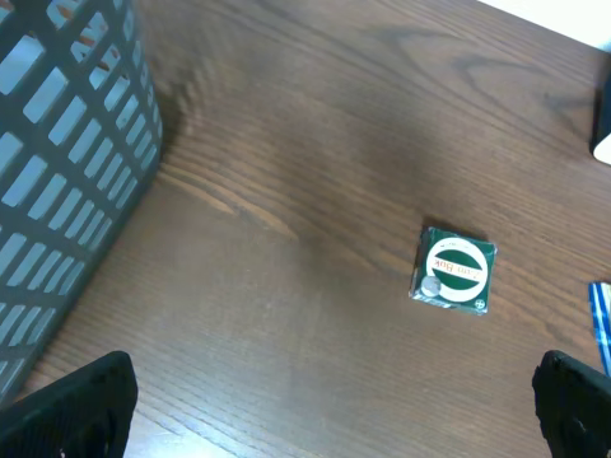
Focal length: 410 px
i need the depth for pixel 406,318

The depth of pixel 406,318 is 36.2 cm.

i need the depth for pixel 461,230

The depth of pixel 461,230 is 38.8 cm.

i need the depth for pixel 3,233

The depth of pixel 3,233 is 20.6 cm.

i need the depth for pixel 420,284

The depth of pixel 420,284 is 34.8 cm.

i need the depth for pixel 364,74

The depth of pixel 364,74 is 43.4 cm.

